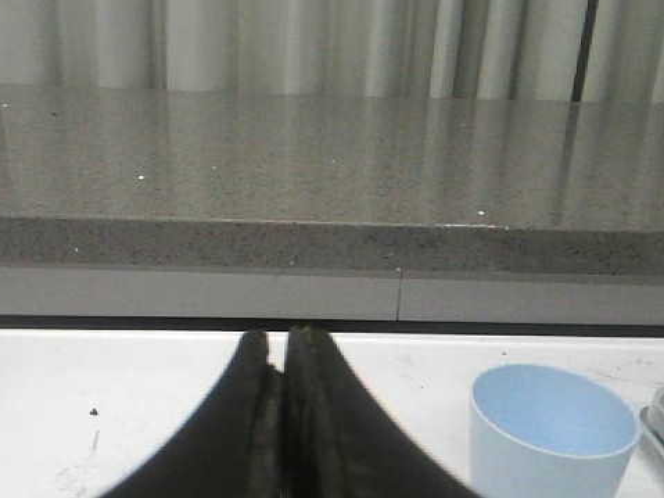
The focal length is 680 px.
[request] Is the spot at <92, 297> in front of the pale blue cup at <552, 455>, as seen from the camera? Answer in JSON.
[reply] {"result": false}
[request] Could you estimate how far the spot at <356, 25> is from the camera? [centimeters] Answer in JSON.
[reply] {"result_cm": 109.5}
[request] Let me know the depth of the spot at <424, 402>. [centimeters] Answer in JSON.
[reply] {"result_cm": 47.6}
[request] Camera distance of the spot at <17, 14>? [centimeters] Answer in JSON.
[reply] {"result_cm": 98.2}
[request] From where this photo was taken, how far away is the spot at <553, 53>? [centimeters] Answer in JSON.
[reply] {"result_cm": 112.6}
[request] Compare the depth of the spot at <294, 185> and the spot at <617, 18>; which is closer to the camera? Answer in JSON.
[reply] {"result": "spot at <294, 185>"}
